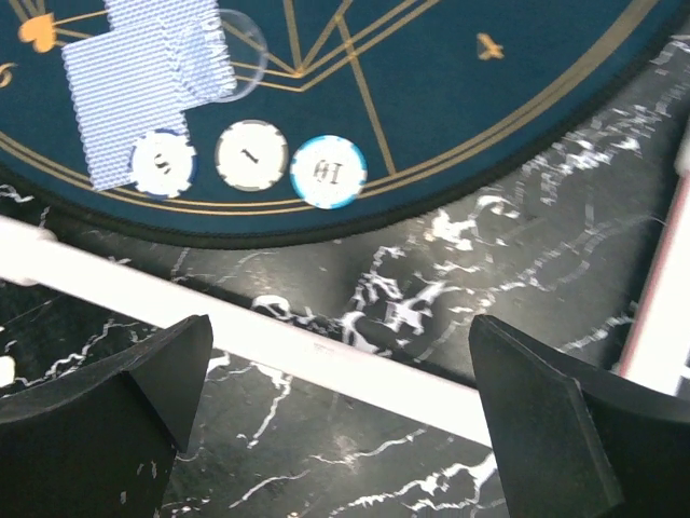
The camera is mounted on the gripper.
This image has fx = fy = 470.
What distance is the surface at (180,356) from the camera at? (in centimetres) 12 centimetres.
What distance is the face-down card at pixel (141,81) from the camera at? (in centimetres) 27 centimetres.
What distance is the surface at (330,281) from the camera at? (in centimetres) 27 centimetres.
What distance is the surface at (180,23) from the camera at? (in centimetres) 27 centimetres.
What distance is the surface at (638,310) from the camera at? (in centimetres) 25 centimetres.
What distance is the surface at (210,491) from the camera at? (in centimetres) 28 centimetres.
